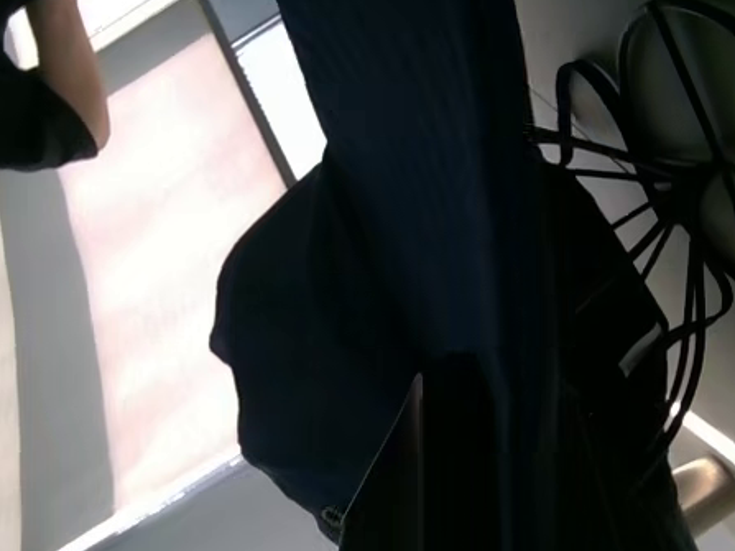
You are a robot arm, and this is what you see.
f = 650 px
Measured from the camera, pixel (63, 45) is 88 centimeters away.
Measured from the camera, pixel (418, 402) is 8 centimeters away.
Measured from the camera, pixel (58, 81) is 89 centimeters away.
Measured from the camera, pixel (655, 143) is 30 centimeters away.
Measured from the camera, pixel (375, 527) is 7 centimeters away.
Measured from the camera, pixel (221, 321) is 21 centimeters away.
